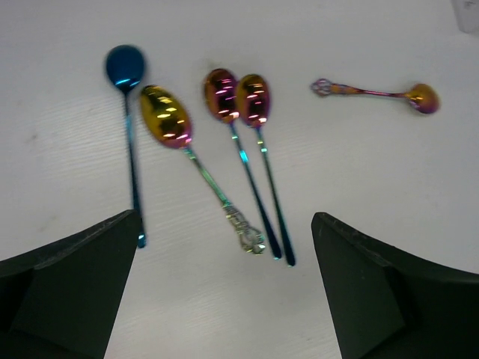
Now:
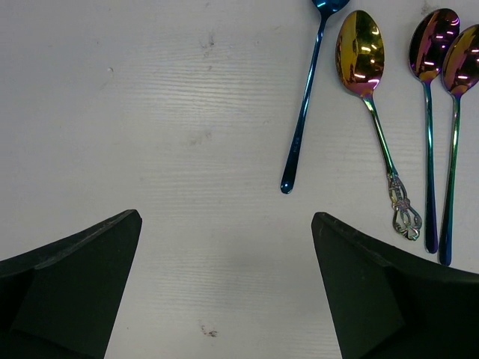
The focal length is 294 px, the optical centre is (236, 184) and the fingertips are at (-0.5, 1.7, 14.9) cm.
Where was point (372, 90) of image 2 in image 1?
[187, 143]
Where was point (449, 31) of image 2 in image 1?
[227, 87]
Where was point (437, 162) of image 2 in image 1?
[260, 184]
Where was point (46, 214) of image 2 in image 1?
out of view
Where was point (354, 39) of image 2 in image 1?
[153, 108]
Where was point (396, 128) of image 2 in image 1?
[218, 166]
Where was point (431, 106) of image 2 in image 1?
[240, 141]
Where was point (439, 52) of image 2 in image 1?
[227, 102]
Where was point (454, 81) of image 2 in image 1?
[249, 119]
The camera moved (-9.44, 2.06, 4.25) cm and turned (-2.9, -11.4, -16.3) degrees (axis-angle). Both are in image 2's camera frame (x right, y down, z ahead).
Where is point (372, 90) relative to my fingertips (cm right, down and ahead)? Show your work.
In image 1: (187, 143)
Lens distortion: small
With the camera's turn undone = (187, 143) rotated by (2.9, 11.4, 16.3) degrees = (261, 124)
Disparity in x = 261 - 372 = -111 px
Pixels from centre = 261 - 236 = 25 px
Depth = (focal length * move right - pixels from centre * move ahead) / disparity = (294 * (-9.44) - 25 * 4.25) / (-111) = (-2775.36 - 106.25) / (-111) = -2881.61 / (-111) = 26.0 cm
Right of the camera ~ 12.2 cm
Down from the camera ~ -8.4 cm
From the fingertips = (right, down, depth) - fingertips = (12.2, -8.4, 26.0) - (-0.5, 1.7, 14.9) = (12.7, -10.1, 11.1) cm
Between the fingers? no
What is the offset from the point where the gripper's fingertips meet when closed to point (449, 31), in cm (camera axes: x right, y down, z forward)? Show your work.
In image 1: (227, 87)
Lens distortion: small
With the camera's turn undone = (227, 87) rotated by (2.9, 11.4, 16.3) degrees = (317, 78)
Disparity in x = 317 - 449 = -132 px
Pixels from centre = 317 - 236 = 81 px
Depth = (focal length * move right - pixels from centre * move ahead) / disparity = (294 * (-9.44) - 81 * 4.25) / (-132) = (-2775.36 - 344.25) / (-132) = -3119.61 / (-132) = 23.6 cm
Right of the camera ~ 17.4 cm
Down from the camera ~ -12.4 cm
From the fingertips = (right, down, depth) - fingertips = (17.4, -12.4, 23.6) - (-0.5, 1.7, 14.9) = (17.9, -14.1, 8.7) cm
Between the fingers? no
